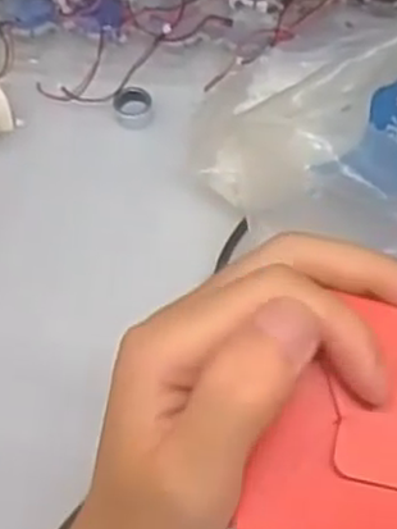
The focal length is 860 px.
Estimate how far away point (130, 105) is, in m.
0.502
